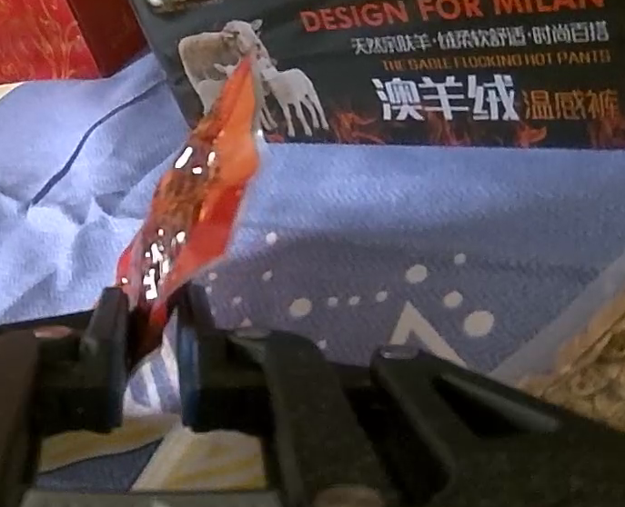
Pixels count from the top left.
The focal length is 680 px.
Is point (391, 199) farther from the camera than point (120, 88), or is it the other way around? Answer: Point (120, 88)
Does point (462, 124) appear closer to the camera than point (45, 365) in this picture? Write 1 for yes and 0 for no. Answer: 0
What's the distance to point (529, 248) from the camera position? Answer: 6.8 inches
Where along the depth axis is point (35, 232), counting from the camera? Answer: 10.4 inches
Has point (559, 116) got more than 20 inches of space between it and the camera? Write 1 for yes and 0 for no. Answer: 0
